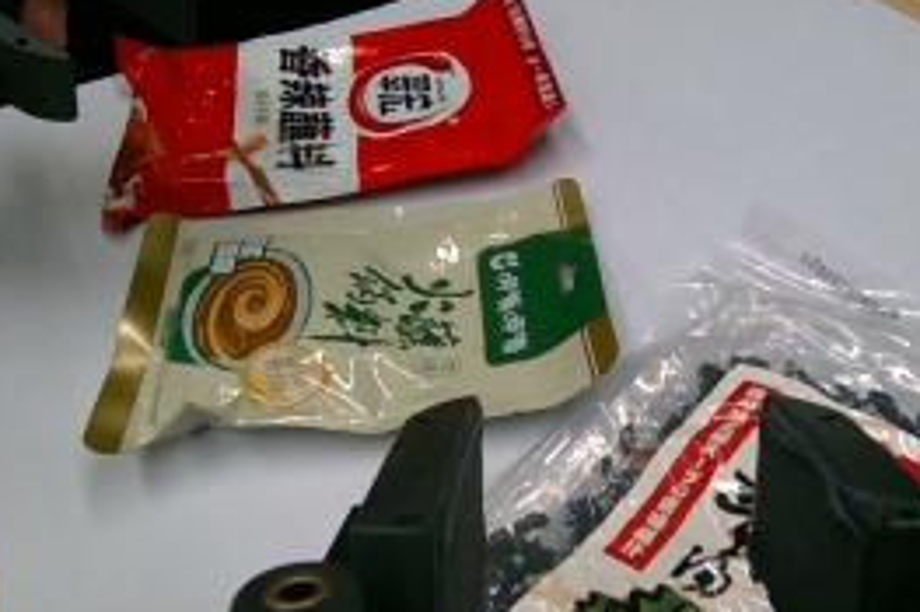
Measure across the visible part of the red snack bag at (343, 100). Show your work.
True size ≈ 20.0 cm
Endpoints: (132, 134), (550, 68)
Apparent size = √((550 − 132)² + (134 − 68)²) = 423 px
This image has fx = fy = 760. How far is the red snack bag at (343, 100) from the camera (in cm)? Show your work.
Distance = focal length × true size ÷ apparent size = 760 × 20.0 ÷ 423 = 35.9 cm
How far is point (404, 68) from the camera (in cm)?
40.4
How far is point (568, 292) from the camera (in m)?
0.285
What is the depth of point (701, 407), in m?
0.241
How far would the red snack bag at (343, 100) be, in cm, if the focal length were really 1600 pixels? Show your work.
Distance = focal length × true size ÷ apparent size = 1600 × 20.0 ÷ 423 = 75.7 cm
